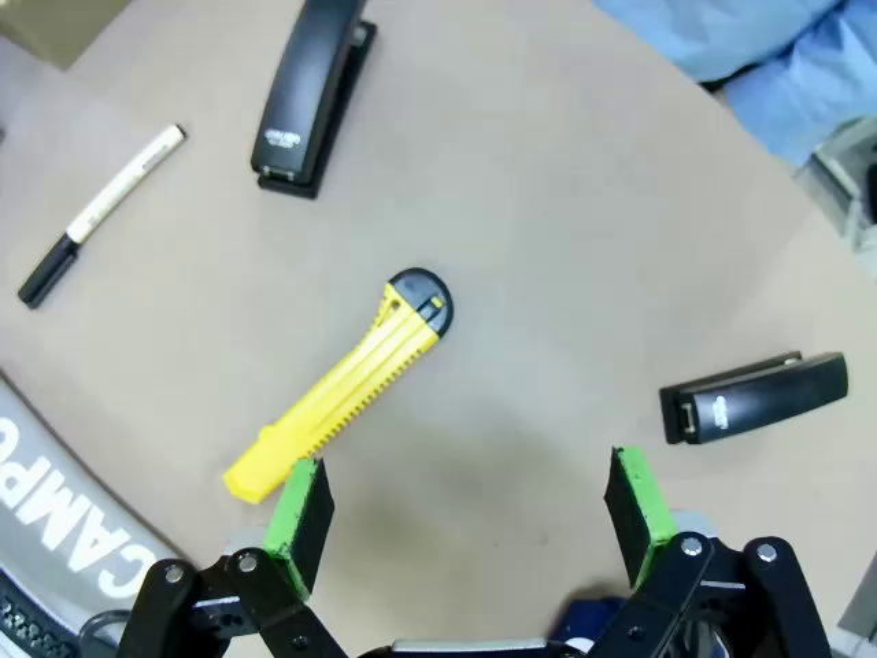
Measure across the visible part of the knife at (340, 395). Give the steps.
Physical size: about 14.5 cm
Edge pixels: (250, 502), (440, 279)
Size in pixels = sqrt((440 - 250)^2 + (502 - 279)^2) = 293 px
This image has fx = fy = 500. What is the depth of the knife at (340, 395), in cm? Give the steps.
Distance from the camera = focal length * physical size / size in pixels = 500 * 14.5 / 293 = 24.7 cm
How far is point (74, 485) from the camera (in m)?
0.22
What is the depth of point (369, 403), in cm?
23.6
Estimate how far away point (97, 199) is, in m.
0.23
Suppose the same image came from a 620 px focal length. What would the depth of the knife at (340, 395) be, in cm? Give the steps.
Distance from the camera = focal length * physical size / size in pixels = 620 * 14.5 / 293 = 30.7 cm
